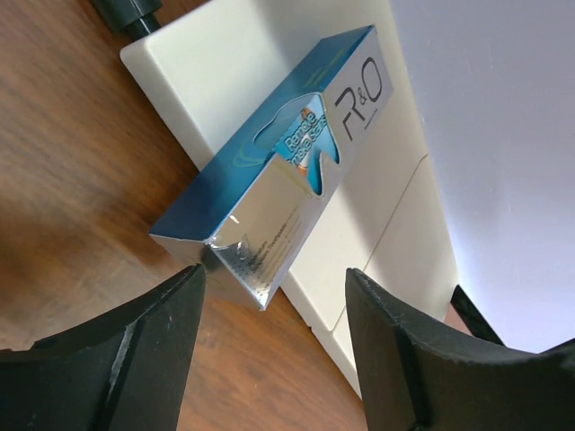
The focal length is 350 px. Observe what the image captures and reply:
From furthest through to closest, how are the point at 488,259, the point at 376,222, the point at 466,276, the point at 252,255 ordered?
the point at 466,276, the point at 488,259, the point at 376,222, the point at 252,255

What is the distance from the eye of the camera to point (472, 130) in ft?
1.223

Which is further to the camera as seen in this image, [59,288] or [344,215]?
[344,215]

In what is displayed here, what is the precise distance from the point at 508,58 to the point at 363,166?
16.4 cm

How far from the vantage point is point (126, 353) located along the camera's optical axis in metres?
0.079

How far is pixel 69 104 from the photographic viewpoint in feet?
0.506

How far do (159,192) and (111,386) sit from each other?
0.130 meters

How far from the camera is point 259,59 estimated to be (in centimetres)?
20.1

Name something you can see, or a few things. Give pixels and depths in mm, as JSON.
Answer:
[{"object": "shiny dark blue toothpaste box", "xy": [269, 180], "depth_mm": 155}]

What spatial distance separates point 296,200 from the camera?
0.549 feet

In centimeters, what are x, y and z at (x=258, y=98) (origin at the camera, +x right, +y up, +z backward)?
(-2.0, 7.0, -20.3)

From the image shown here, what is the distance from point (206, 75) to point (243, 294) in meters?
0.109

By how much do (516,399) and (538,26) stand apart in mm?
343

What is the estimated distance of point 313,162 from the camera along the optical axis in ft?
0.579

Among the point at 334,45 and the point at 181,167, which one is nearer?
the point at 181,167

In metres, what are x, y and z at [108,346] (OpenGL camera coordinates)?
(-0.039, -0.027, -0.072)

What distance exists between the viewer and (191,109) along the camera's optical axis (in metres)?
0.170

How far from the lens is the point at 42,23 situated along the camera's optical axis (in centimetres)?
14.5
